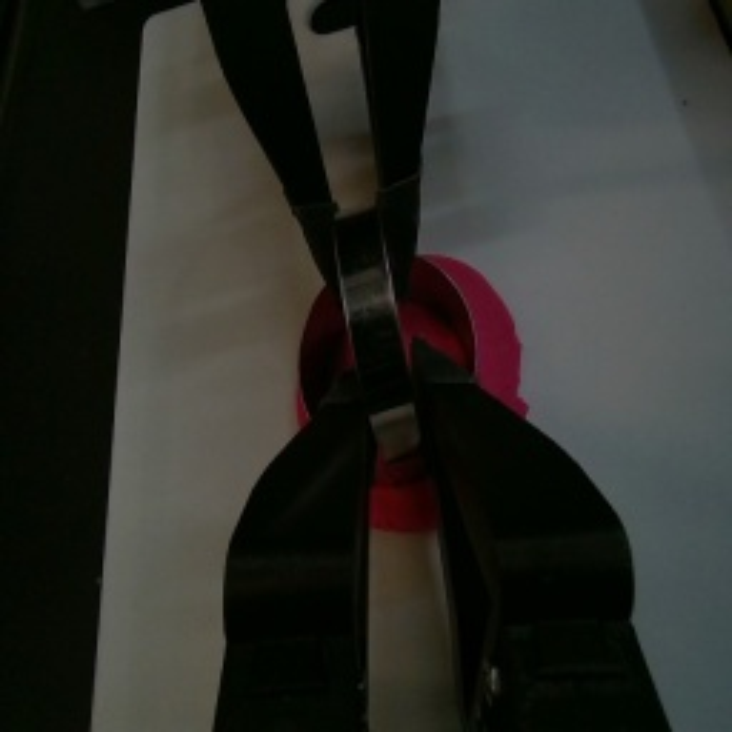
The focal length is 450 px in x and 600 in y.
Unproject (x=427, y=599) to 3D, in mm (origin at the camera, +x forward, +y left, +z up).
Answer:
(134, -19, -52)

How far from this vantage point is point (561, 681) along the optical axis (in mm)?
64

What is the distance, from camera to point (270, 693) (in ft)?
0.214

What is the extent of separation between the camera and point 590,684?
6.4 centimetres

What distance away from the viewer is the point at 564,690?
63 millimetres

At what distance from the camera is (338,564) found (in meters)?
0.071

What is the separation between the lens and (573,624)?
2.74 inches

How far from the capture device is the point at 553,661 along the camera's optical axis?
0.218 ft

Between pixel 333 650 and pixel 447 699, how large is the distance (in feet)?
0.229

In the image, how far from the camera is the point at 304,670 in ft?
0.221

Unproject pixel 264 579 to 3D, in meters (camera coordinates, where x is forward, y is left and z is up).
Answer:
(0.071, 0.016, -0.025)

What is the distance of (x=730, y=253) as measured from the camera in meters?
0.135

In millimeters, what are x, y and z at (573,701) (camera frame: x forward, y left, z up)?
(63, -30, -35)
